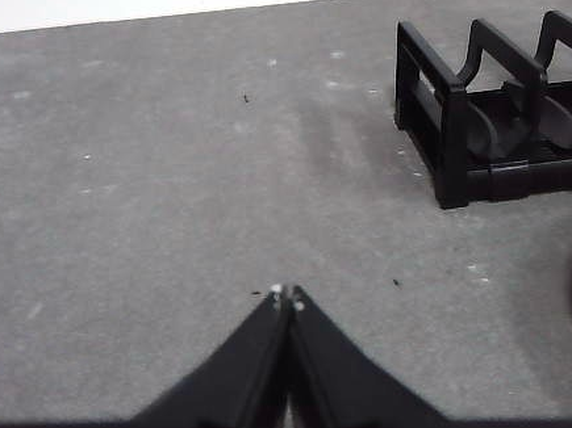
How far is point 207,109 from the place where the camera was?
502mm

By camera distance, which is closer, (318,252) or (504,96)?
(318,252)

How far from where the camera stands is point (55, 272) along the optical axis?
337mm

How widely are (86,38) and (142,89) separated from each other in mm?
197

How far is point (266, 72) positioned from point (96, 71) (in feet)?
0.57

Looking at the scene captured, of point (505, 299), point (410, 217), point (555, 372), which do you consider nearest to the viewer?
point (555, 372)

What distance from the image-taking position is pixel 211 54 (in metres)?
0.61

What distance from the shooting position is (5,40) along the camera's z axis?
71.0 centimetres

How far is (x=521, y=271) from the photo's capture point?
12.18 inches

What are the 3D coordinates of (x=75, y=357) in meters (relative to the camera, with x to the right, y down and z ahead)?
(-0.098, 0.067, 0.284)

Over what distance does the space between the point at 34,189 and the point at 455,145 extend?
0.28m

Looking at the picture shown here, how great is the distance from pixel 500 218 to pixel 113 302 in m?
0.22

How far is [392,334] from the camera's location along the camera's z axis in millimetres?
282

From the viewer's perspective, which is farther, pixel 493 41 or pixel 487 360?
pixel 493 41

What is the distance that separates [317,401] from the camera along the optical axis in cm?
8.7

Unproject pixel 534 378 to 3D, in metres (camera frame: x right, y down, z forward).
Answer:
(0.104, 0.069, 0.256)

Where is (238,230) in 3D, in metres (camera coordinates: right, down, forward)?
(-0.028, 0.010, 0.356)

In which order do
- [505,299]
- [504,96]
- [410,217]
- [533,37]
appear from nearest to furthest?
[505,299] < [410,217] < [504,96] < [533,37]

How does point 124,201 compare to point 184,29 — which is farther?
point 184,29

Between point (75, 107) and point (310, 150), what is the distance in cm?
23.0

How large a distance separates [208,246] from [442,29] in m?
0.40

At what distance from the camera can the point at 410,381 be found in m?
0.26

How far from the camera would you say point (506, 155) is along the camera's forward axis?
36.1 centimetres
